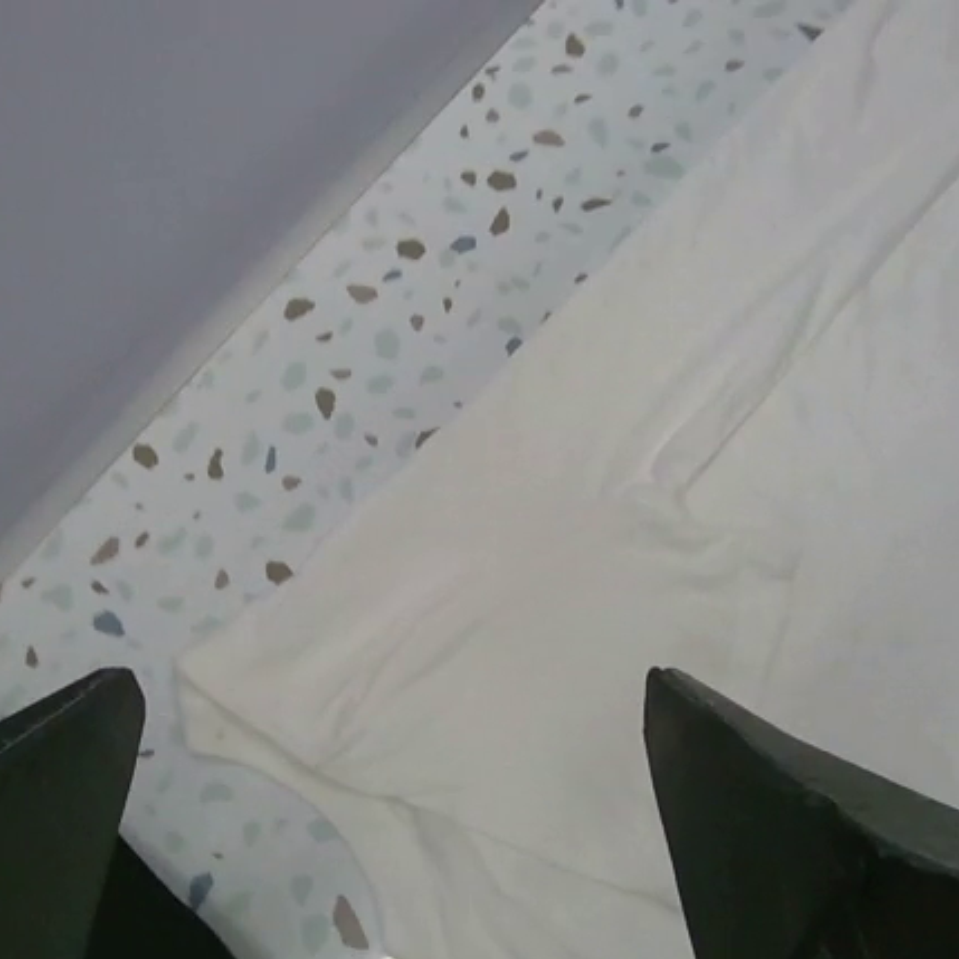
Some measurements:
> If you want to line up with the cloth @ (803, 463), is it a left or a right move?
Right.
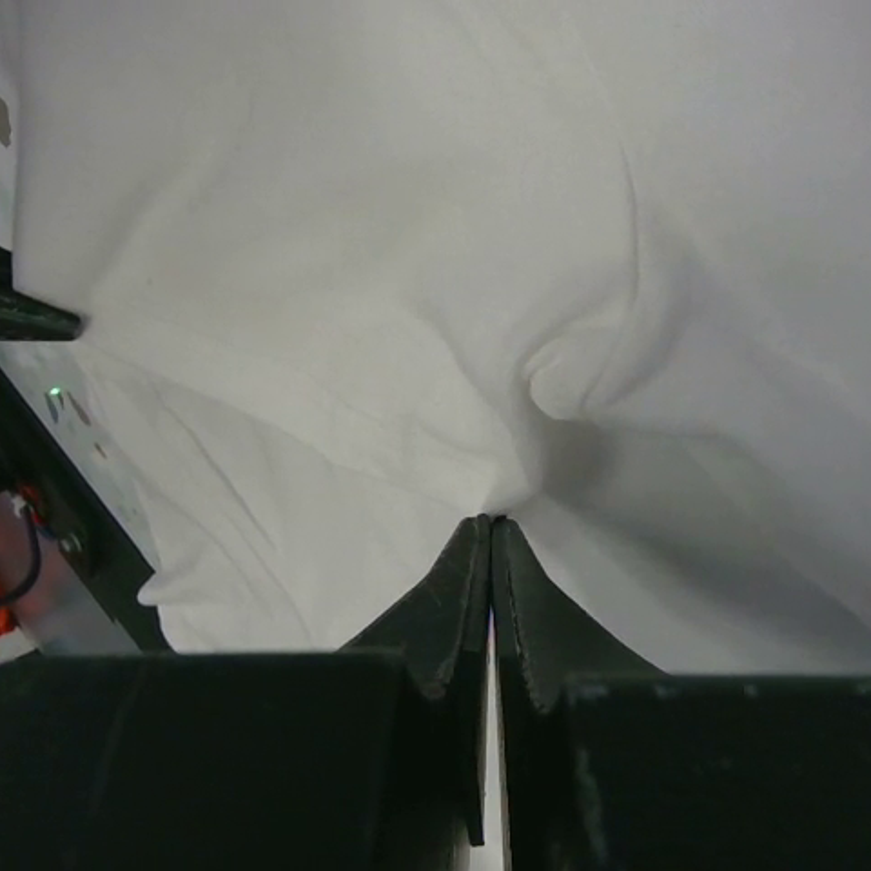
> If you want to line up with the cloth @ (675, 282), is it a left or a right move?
Right.
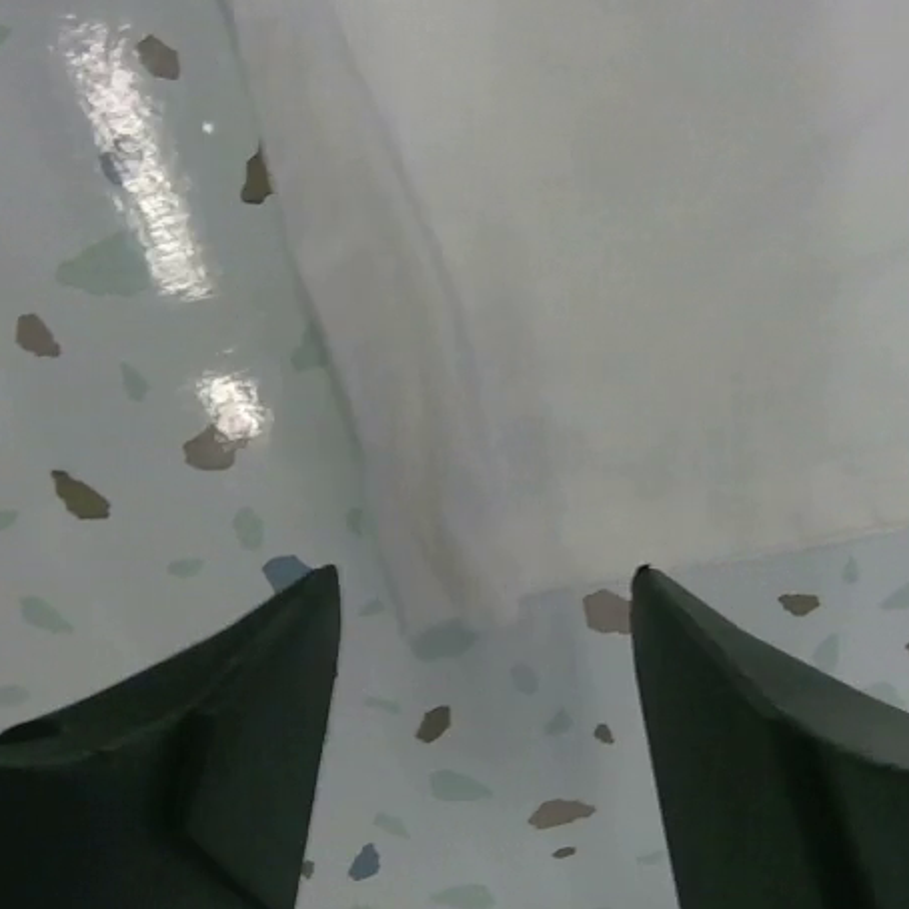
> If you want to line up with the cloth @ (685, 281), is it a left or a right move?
Right.
